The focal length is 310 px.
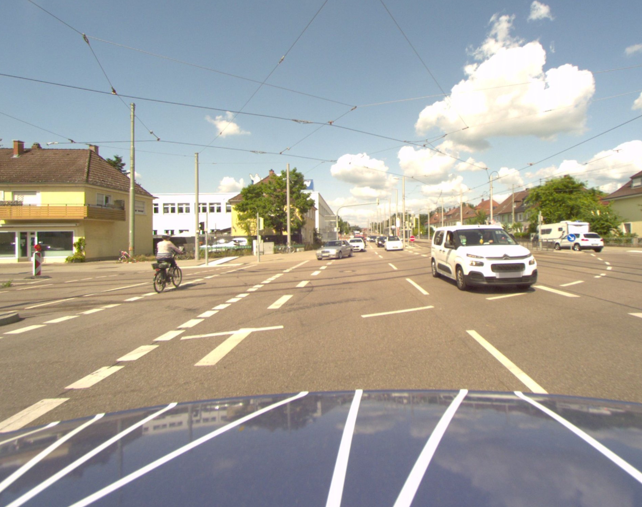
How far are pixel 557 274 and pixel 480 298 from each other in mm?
6626

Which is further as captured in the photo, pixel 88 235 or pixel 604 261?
pixel 88 235

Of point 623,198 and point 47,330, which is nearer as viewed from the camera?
point 47,330

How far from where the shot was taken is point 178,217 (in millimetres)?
63293

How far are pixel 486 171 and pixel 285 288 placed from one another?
13.4 metres

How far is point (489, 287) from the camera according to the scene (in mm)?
8716

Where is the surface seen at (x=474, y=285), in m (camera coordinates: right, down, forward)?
(4.01, 0.82, 7.66)

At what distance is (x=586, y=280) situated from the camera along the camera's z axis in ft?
31.3

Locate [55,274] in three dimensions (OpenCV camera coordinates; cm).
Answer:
(-1474, 109, 1971)

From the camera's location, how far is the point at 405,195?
123 ft

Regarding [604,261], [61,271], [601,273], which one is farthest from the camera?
[61,271]

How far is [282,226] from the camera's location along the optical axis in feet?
111

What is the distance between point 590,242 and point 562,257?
6.05m

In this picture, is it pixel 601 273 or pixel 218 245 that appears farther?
pixel 218 245

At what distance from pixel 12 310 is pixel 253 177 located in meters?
54.4

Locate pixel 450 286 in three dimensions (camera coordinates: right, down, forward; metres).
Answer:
(3.76, 0.95, 8.51)

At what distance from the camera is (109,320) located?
24.2 ft

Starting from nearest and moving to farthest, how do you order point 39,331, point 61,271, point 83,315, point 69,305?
point 39,331 → point 83,315 → point 69,305 → point 61,271

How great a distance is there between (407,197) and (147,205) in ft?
95.4

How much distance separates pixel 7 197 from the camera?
91.2ft

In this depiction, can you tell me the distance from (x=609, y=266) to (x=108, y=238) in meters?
36.3

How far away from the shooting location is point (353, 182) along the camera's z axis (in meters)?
28.0

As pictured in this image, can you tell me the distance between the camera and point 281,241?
34939mm
